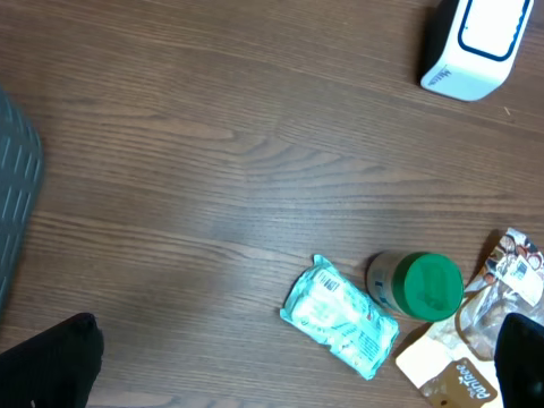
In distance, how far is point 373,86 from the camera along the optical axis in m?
0.454

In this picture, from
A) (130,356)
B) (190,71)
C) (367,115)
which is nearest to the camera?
(130,356)

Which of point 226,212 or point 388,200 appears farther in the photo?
point 388,200

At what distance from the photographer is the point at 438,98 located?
469 millimetres

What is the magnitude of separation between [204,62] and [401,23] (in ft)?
0.857

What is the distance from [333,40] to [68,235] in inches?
14.67

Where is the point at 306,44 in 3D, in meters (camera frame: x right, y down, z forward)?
(0.042, -0.192, 0.443)

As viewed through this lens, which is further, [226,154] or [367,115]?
[367,115]

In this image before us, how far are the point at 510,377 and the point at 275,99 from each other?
383mm

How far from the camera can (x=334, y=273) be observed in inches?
15.63

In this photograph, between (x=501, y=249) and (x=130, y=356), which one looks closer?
(x=130, y=356)

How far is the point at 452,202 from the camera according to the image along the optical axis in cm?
45.7

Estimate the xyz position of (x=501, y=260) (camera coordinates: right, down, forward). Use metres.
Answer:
(0.272, 0.067, 0.426)

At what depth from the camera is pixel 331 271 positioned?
397 millimetres

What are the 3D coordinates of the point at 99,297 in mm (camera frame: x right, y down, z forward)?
(-173, 94, 371)

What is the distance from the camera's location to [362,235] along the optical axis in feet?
1.409

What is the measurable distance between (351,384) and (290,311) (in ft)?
0.379

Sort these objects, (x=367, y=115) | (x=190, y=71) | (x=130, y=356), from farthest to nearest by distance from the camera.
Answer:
(x=367, y=115), (x=190, y=71), (x=130, y=356)

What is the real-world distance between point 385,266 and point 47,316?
0.344m

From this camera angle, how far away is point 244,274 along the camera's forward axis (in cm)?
40.0

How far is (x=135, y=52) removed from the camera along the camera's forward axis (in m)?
0.404

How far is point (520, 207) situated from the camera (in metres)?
0.475

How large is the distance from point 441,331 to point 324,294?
5.77 inches
